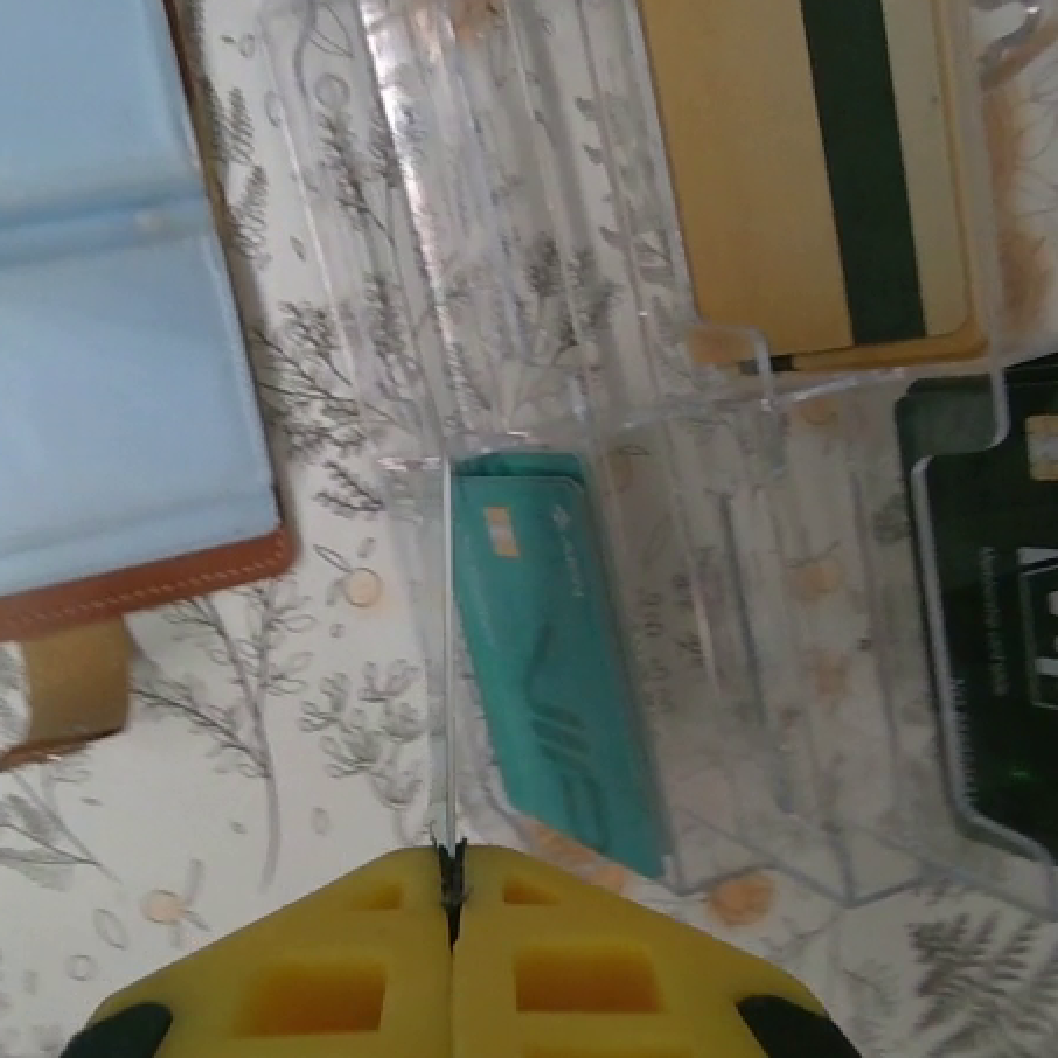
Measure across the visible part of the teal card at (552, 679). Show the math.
Real span ≈ 9.0 cm
Endpoints: (502, 452), (590, 846)
Span in pixels = sqrt((590 - 502)^2 + (846 - 452)^2) = 404 px
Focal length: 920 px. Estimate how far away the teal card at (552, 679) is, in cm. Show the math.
Distance from the camera = focal length * real span / span in pixels = 920 * 9.0 / 404 = 20.5 cm
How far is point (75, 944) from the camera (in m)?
0.21
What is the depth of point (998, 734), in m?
0.17
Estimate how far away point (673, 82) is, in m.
0.16
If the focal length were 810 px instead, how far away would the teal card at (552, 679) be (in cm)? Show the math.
Distance from the camera = focal length * real span / span in pixels = 810 * 9.0 / 404 = 18.0 cm
